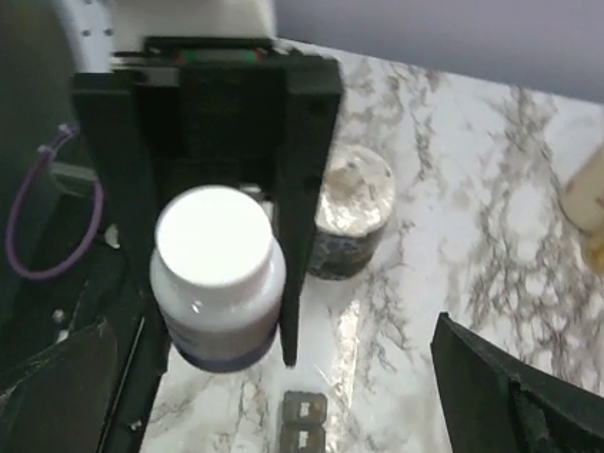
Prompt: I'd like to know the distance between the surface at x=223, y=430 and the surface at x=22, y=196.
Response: About 32.6 centimetres, straight-line.

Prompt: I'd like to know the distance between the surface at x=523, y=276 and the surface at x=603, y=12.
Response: About 34.0 centimetres, straight-line.

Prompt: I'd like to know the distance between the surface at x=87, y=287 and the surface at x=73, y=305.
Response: About 2.2 centimetres, straight-line.

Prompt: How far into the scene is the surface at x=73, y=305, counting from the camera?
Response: Somewhere near 53.8 centimetres.

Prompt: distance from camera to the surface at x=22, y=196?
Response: 59.0 centimetres from the camera.

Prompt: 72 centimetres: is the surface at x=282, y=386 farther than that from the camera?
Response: no

